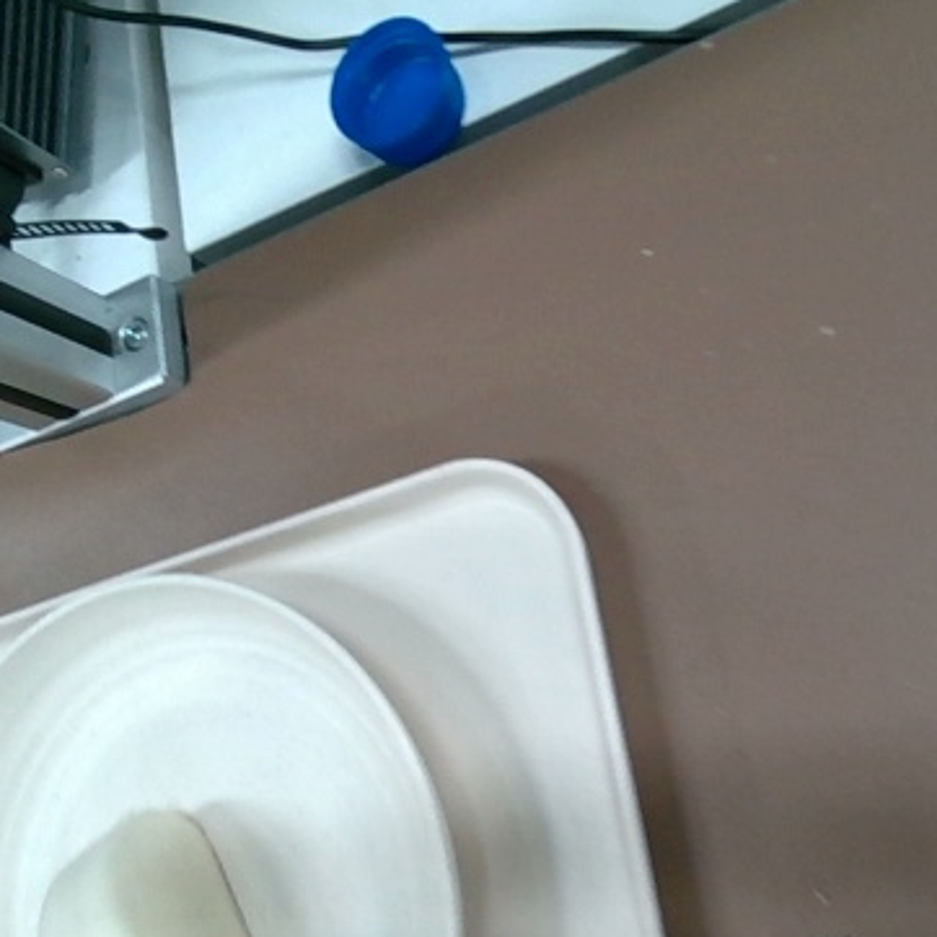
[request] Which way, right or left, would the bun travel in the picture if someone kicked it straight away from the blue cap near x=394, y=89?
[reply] left
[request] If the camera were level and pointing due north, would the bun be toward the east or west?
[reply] west
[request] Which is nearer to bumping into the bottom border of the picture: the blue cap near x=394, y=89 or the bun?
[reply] the bun
